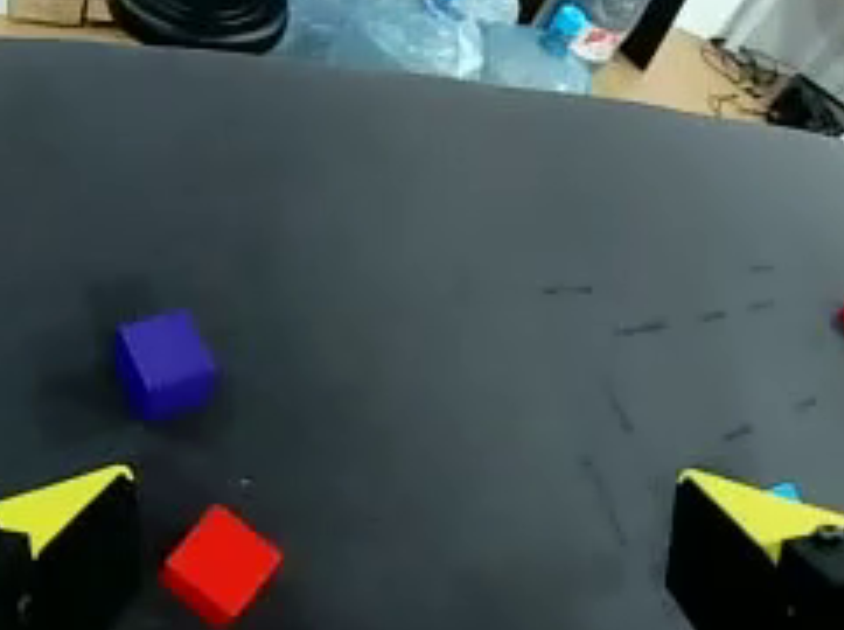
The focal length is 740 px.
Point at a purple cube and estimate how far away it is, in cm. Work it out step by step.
Location: (169, 372)
Opposite edges: (150, 320), (180, 410)
Span in pixels = √((180 − 150)² + (410 − 320)²) = 95 px
True span ≈ 3.7 cm
Depth = focal length × true span / span in pixels = 740 × 3.7 / 95 = 28.8 cm
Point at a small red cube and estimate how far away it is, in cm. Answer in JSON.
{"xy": [215, 572], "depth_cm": 21.9}
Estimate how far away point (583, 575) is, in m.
0.302
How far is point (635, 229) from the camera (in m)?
0.496
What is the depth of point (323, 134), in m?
0.428
